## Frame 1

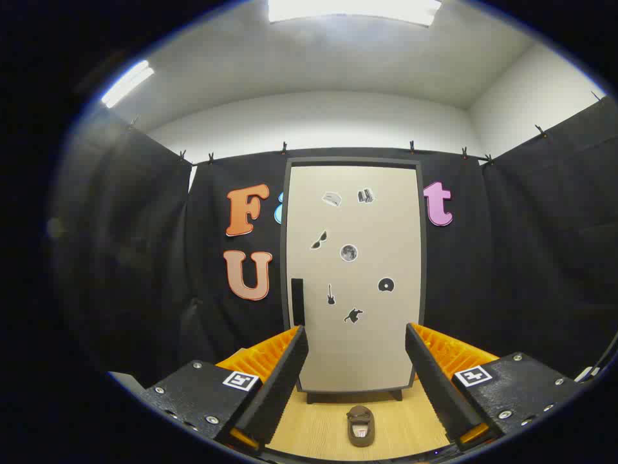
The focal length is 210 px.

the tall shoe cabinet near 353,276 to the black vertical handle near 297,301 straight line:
15.1 cm
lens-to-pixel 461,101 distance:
136.4 cm
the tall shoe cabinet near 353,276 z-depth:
49.2 cm
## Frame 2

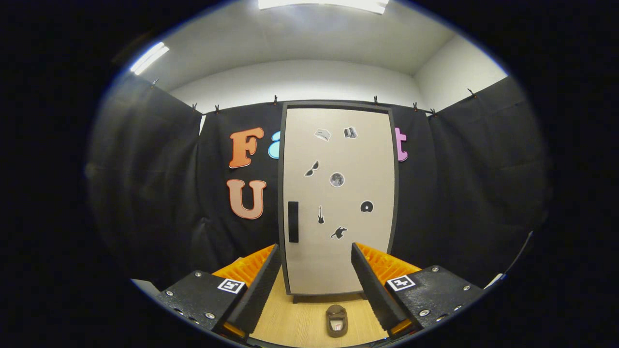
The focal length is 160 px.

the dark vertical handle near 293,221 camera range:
42.8 cm
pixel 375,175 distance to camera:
45.0 cm
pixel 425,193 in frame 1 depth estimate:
102.2 cm
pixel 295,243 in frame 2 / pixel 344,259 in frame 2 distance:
17.2 cm
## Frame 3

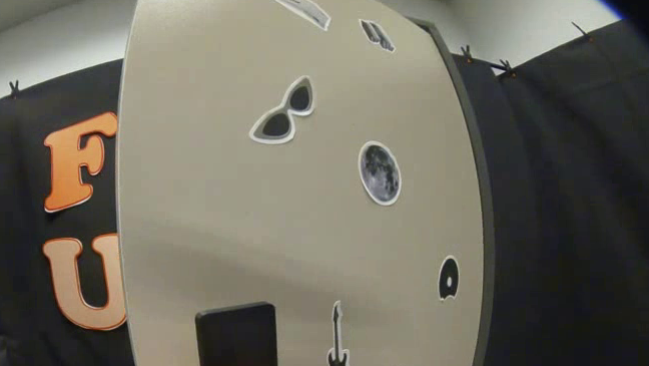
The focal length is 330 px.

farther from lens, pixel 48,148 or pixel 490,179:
pixel 490,179
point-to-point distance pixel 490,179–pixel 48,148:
135.3 cm
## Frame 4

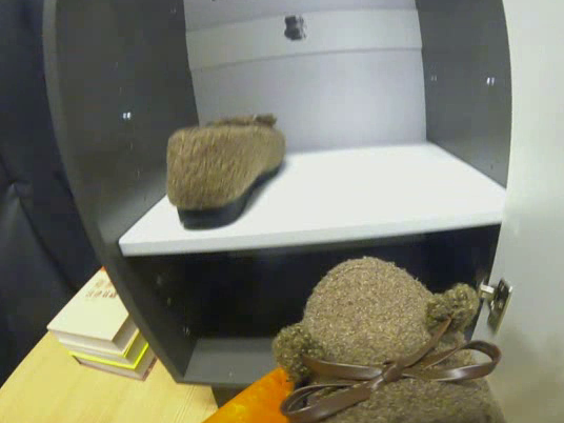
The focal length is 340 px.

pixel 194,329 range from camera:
39.3 cm
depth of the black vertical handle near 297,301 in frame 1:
48.2 cm
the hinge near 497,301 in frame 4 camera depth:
25.6 cm
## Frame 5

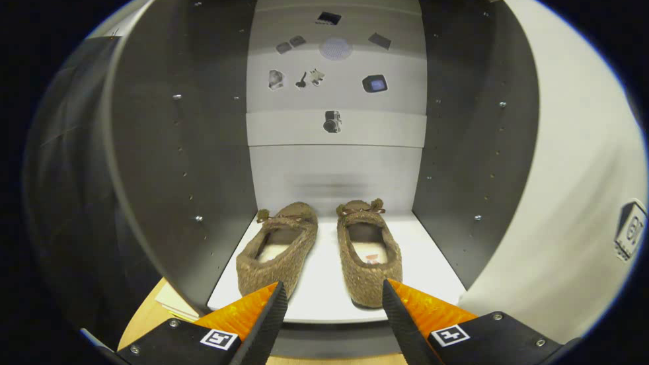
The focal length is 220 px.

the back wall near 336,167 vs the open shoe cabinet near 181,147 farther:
the back wall
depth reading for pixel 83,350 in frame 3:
58.3 cm
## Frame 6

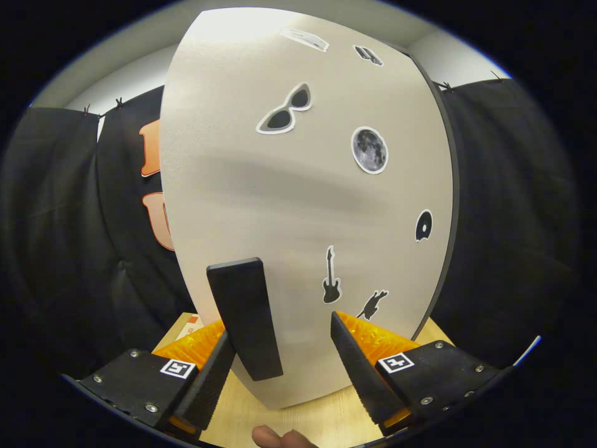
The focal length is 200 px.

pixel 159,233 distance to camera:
72.0 cm
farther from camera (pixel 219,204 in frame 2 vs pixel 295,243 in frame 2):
pixel 219,204 in frame 2
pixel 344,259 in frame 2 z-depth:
45.4 cm
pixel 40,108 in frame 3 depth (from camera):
76.3 cm
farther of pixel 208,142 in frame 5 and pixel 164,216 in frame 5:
pixel 208,142 in frame 5
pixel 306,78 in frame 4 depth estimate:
45.9 cm
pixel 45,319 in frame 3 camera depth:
58.4 cm
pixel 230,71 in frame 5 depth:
27.9 cm
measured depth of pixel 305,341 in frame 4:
12.0 cm
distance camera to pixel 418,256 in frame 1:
47.1 cm
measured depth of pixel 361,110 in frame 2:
46.3 cm
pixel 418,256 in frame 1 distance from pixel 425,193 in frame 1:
73.6 cm
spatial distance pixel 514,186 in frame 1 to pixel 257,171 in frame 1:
148.1 cm
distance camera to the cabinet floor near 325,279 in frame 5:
26.5 cm
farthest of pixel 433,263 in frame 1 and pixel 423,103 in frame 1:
pixel 423,103 in frame 1
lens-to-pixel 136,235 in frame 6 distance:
71.3 cm
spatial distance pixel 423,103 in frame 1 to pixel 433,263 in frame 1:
182.8 cm
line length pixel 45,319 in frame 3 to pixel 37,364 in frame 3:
17.8 cm
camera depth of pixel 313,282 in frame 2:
45.6 cm
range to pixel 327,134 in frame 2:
45.6 cm
